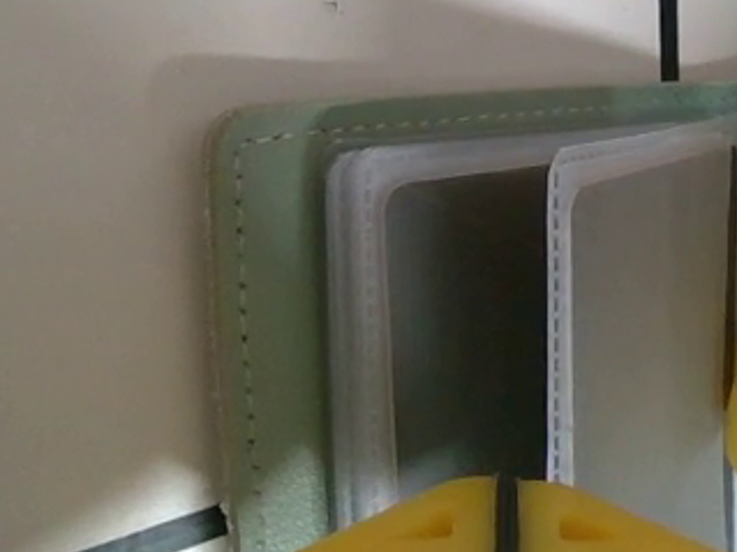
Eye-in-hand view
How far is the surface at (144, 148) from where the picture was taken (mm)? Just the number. 98
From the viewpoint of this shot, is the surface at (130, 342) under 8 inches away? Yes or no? yes
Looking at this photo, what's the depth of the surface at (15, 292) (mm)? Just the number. 96
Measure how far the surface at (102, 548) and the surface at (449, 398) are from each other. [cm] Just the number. 4.1
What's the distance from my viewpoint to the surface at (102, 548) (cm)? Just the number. 10.5
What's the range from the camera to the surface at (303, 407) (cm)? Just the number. 10.9
